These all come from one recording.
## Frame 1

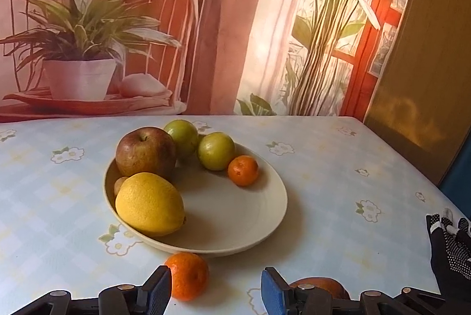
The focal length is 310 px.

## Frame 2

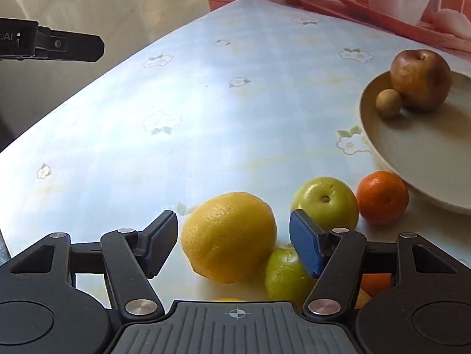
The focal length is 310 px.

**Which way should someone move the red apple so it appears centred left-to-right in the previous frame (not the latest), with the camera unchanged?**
Right.

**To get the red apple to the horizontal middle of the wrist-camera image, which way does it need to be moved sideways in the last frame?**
Left.

